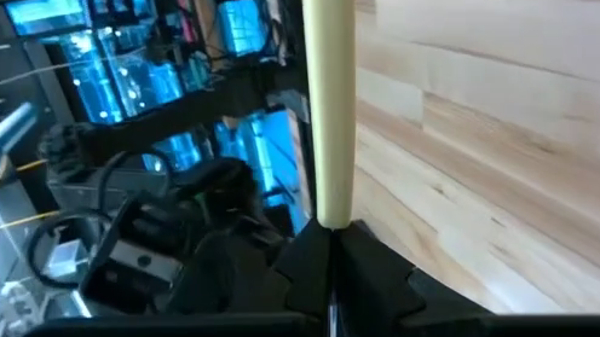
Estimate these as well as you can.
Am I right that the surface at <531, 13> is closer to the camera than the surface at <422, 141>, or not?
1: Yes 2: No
1
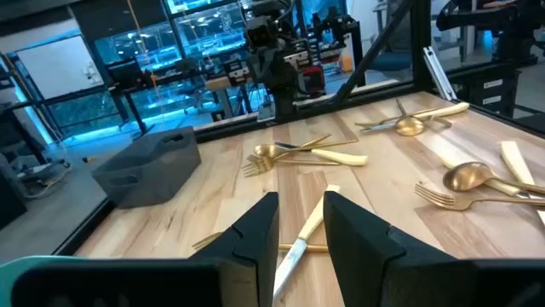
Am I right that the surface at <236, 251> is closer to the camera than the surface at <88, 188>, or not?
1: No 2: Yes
2
